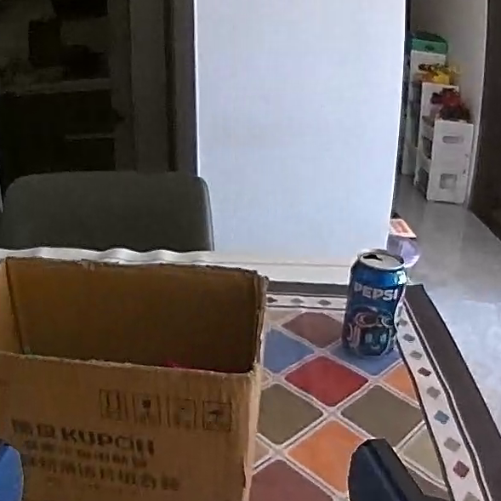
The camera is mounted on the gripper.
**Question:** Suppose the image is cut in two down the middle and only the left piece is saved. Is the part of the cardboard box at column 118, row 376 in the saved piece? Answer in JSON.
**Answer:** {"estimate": "yes"}

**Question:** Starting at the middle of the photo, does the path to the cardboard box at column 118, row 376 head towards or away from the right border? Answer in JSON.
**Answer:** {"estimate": "away from"}

